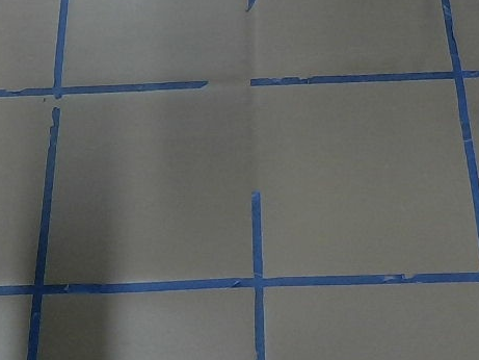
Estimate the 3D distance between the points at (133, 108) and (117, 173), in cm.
8.2
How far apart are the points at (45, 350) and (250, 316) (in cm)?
22.0
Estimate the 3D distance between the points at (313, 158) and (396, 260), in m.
0.14
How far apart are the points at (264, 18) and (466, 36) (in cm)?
25.0
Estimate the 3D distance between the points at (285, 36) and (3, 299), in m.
0.45
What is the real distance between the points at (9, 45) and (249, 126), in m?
0.33
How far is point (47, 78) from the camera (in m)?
0.90
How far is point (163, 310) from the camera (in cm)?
77.5
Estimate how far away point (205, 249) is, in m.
0.80
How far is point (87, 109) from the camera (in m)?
0.88
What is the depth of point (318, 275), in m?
0.78
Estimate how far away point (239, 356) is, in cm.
75.7
